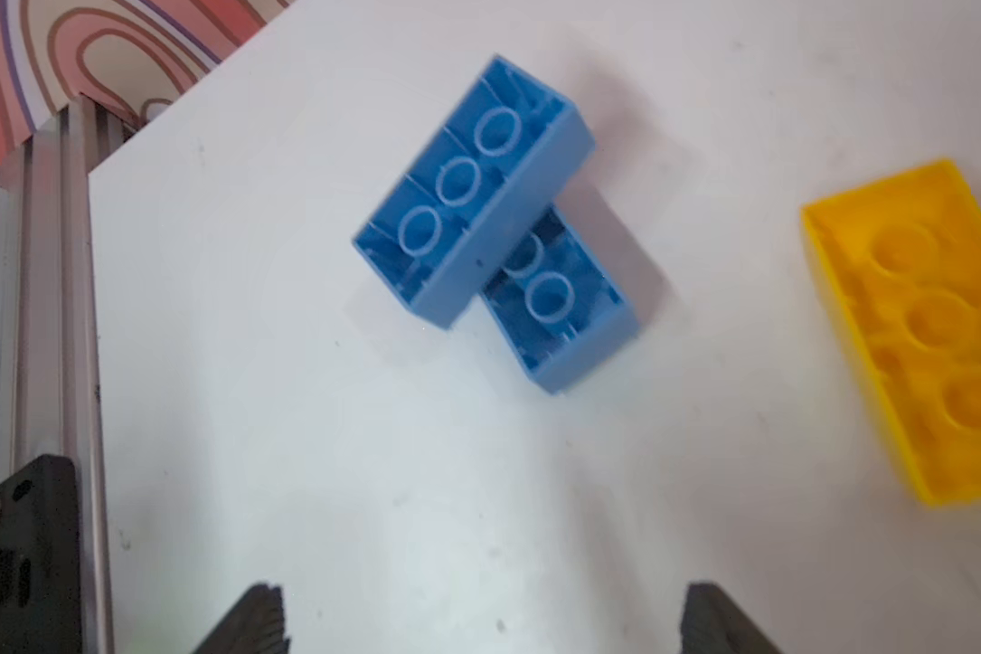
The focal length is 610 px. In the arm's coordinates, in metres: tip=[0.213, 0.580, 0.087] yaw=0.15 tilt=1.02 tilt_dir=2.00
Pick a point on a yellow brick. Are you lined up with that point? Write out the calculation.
Yellow brick: pixel (957, 334)
Spot straight below the gripper: (582, 617)
Error right in the image ≈ 0.089 m
Error up in the image ≈ 0.047 m
Image right, in the arm's axes = (cos(yaw), sin(yaw)) = (cos(0.15), sin(0.15)) = (0.989, 0.149)
Image up, in the arm's axes = (-sin(yaw), cos(yaw)) = (-0.149, 0.989)
Move = error right × image right + error up × image up = 0.089 × (0.989, 0.149) + 0.047 × (-0.149, 0.989) = (0.081, 0.060) m
New position = tip + move = (0.213, 0.580) + (0.081, 0.060) = (0.294, 0.640) m
Distance to move = √(0.081² + 0.060²) = 0.101 m
Lined up (within 0.02 m)? 0.101 ≥ 0.02, so no
